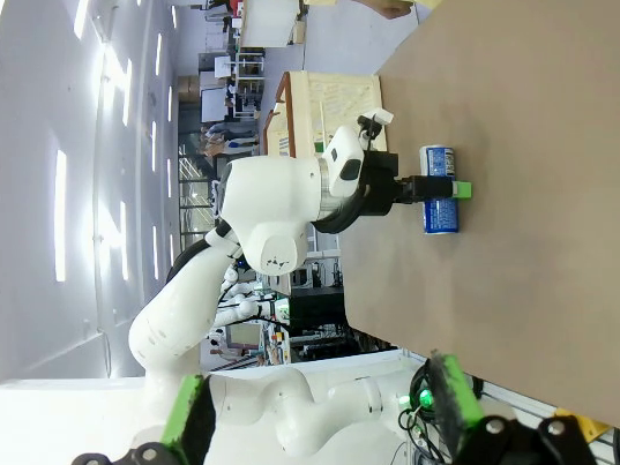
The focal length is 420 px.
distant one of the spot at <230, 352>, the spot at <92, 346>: spot at <230, 352>
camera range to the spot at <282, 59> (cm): 531
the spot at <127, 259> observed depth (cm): 443
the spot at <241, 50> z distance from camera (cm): 537
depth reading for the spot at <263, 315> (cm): 317
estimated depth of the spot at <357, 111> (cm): 83
